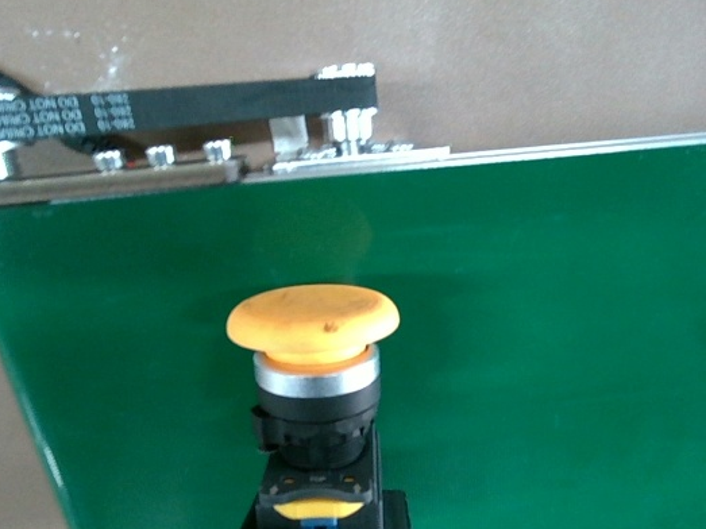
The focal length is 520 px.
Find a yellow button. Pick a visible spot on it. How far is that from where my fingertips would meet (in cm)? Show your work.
Where the fingertips would meet: pixel (331, 520), depth ≈ 16.4 cm
Yellow button: pixel (320, 323), depth ≈ 11.0 cm
Ahead = object depth - fingertip depth = 11.0 - 16.4 = -5.4 cm
Right of the fingertips ≈ 0.1 cm
Down from the fingertips ≈ -6.2 cm
Straight-line distance = √(ahead² + right² + down²) = √((-5.4)² + 0.1² + (-6.2)²) = 8.2 cm
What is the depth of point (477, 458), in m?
0.173
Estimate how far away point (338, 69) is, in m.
0.187
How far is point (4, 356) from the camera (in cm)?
15.0
